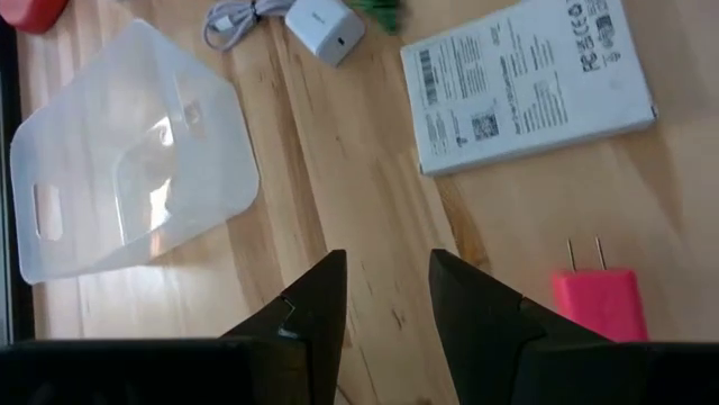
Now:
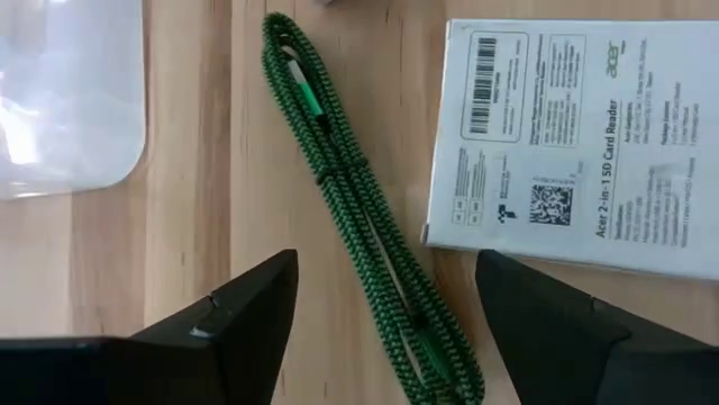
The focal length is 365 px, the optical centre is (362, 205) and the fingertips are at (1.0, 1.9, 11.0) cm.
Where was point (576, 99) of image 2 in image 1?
[481, 64]
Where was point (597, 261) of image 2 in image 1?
[521, 148]
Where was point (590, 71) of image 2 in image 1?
[484, 46]
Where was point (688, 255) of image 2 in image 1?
[570, 125]
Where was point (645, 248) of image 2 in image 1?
[546, 130]
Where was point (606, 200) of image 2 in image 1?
[515, 113]
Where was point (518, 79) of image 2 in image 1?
[446, 66]
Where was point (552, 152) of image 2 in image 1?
[476, 98]
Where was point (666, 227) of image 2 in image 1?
[554, 115]
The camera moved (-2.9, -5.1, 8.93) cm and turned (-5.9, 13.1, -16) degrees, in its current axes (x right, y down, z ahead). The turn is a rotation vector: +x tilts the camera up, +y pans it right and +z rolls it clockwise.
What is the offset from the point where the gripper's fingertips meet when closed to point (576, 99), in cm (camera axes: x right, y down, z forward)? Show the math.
In image 1: (481, 64)
Lens distortion: small
Corrected for the turn = (481, 64) rotated by (5.9, -13.1, 16) degrees = (436, 56)
Parallax in x = 436 - 576 = -140 px
Pixels from centre = 436 - 362 = 74 px
Depth = (focal length * move right - pixels from centre * move ahead) / parallax = (365 * (-2.9) - 74 * 8.93) / (-140) = (-1058.5 - 660.82) / (-140) = -1719.32 / (-140) = 12.3 cm
Right of the camera = (x - centre x) * depth / focal length = (576 - 362) * 12.3 / 365 = 7.2 cm
Down from the camera = (y - centre y) * depth / focal length = (99 - 205) * 12.3 / 365 = -3.6 cm
From the fingertips = (right, down, depth) - fingertips = (7.2, -3.6, 12.3) - (1.0, 1.9, 11.0) = (6.2, -5.5, 1.3) cm
Is that point where the fingertips would close? no
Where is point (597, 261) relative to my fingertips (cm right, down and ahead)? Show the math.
In image 1: (521, 148)
Lens distortion: small
Corrected for the turn = (521, 148) rotated by (5.9, -13.1, 16) degrees = (446, 147)
Parallax in x = 446 - 597 = -151 px
Pixels from centre = 446 - 362 = 84 px
Depth = (focal length * move right - pixels from centre * move ahead) / parallax = (365 * (-2.9) - 84 * 8.93) / (-151) = (-1058.5 - 750.12) / (-151) = -1808.62 / (-151) = 12.0 cm
Right of the camera = (x - centre x) * depth / focal length = (597 - 362) * 12.0 / 365 = 7.7 cm
Down from the camera = (y - centre y) * depth / focal length = (261 - 205) * 12.0 / 365 = 1.8 cm
From the fingertips = (right, down, depth) - fingertips = (7.7, 1.8, 12.0) - (1.0, 1.9, 11.0) = (6.7, -0.1, 1.0) cm
Is that point where the fingertips would close? no
